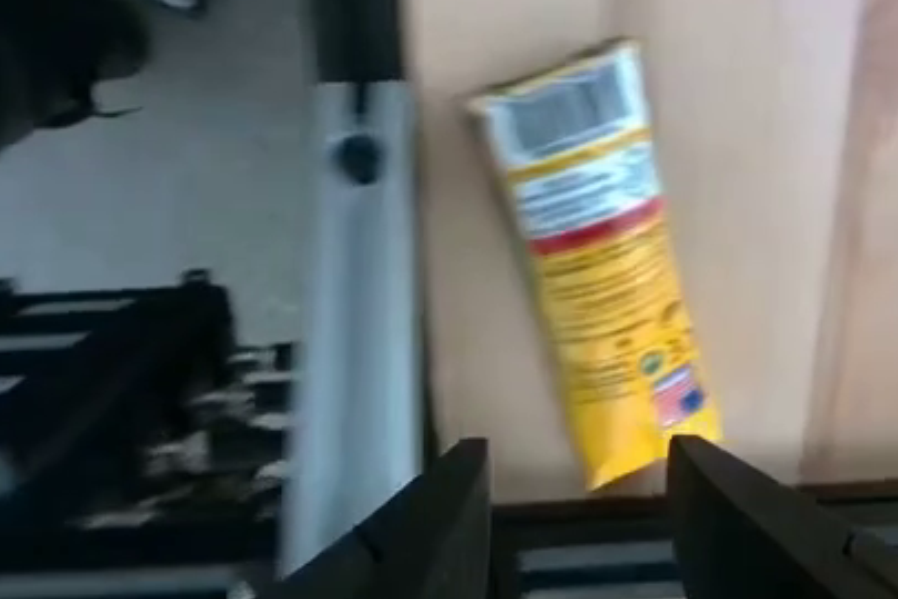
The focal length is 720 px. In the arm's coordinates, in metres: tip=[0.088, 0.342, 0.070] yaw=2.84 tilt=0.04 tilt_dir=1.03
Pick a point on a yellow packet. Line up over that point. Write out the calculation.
Yellow packet: at (584, 260)
Where the gripper would land: (579, 335)
Error right in the image ≈ 0.001 m
Error up in the image ≈ 0.018 m
Image right, in the arm's axes = (cos(yaw), sin(yaw)) = (cos(2.84), sin(2.84)) = (-0.955, 0.297)
Image up, in the arm's axes = (-sin(yaw), cos(yaw)) = (-0.297, -0.955)
Move = error right * image right + error up * image up = 0.001 * (-0.955, 0.297) + 0.018 * (-0.297, -0.955) = (-0.006, -0.017) m
New position = tip + move = (0.088, 0.342) + (-0.006, -0.017) = (0.082, 0.325) m
Distance to move = sqrt((-0.006)^2 + (-0.017)^2) = 0.018 m
Lined up before moving (within 0.02 m)? 0.018 < 0.02, so yes
